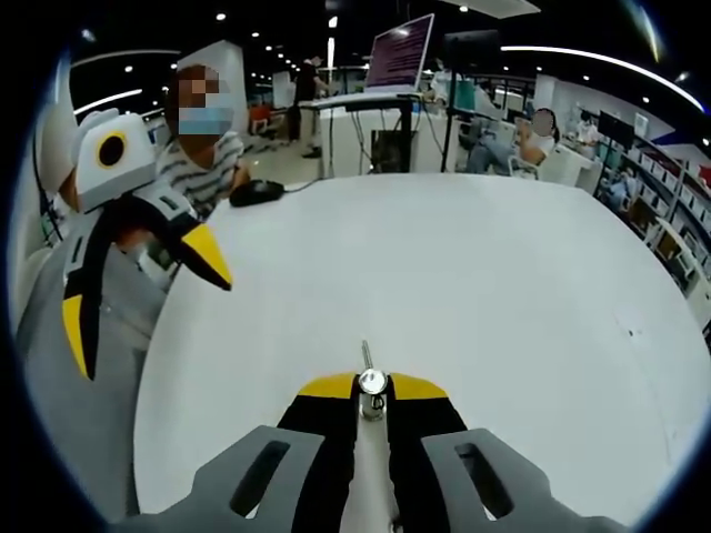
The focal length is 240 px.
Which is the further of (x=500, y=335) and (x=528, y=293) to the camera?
(x=528, y=293)

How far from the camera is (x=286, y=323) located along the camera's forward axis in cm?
19.8

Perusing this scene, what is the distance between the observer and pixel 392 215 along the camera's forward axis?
0.333 meters

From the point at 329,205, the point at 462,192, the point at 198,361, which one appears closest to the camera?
the point at 198,361

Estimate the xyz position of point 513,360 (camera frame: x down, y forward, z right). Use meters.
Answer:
(0.078, 0.165, 0.127)

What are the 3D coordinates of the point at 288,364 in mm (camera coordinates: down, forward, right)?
(75, 169, -63)

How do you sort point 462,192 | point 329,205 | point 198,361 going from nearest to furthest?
point 198,361
point 329,205
point 462,192

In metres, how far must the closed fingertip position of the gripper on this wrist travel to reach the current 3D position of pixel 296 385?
0.069

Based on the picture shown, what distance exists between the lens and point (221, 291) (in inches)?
8.81

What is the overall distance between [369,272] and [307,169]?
2.853 metres

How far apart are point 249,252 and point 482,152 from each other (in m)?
1.962

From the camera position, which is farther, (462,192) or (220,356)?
(462,192)

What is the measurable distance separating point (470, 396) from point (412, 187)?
0.370 metres

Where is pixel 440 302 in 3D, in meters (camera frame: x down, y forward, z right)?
(0.030, 0.216, 0.070)

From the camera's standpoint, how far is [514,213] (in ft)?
1.175

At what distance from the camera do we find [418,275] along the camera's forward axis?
243 millimetres

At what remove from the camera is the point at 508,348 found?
0.175 m

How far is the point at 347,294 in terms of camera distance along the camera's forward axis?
0.224 metres

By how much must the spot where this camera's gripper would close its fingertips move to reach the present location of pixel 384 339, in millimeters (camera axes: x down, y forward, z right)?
(-5, 63, 10)

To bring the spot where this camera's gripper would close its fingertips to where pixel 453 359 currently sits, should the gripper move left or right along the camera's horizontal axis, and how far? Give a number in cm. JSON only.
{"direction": "right", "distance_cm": 6.6}

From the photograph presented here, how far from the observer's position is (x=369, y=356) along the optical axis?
0.571 feet

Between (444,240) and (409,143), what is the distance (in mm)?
559

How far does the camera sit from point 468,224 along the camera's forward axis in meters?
0.321

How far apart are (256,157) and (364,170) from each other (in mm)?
2693

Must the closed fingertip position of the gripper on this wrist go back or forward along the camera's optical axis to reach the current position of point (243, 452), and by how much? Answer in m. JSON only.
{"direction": "back", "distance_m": 0.082}

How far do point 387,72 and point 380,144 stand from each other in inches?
66.64

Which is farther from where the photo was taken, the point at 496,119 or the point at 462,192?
the point at 496,119
